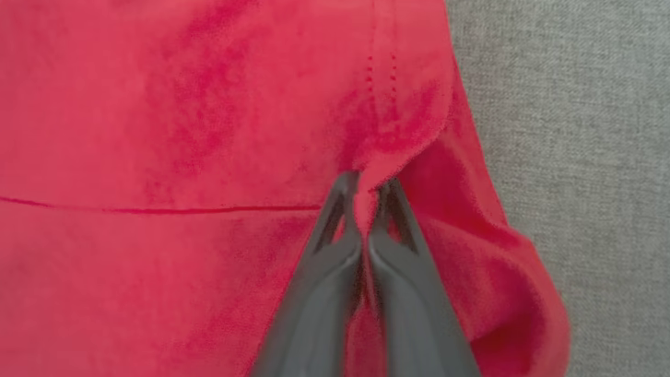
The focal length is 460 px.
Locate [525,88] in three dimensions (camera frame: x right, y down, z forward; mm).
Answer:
(55, -29, 124)

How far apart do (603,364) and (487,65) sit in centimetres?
8.8

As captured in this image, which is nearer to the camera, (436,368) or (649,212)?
(436,368)

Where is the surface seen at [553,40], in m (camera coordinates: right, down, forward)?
(0.063, -0.043, 0.122)

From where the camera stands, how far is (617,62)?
0.390 ft

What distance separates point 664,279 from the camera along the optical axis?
0.117 meters

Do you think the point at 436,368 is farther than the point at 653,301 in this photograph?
No

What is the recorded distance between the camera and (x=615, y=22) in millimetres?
119

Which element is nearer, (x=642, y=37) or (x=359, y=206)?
(x=359, y=206)

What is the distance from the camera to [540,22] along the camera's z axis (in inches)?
4.85

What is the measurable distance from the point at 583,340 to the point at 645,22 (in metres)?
0.092

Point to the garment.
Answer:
(160, 109)

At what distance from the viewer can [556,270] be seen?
12.3 cm

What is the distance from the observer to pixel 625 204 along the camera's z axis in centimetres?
11.9

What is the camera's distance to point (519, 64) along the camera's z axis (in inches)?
4.88

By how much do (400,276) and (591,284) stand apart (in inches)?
3.02

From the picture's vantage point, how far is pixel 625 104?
0.118 metres
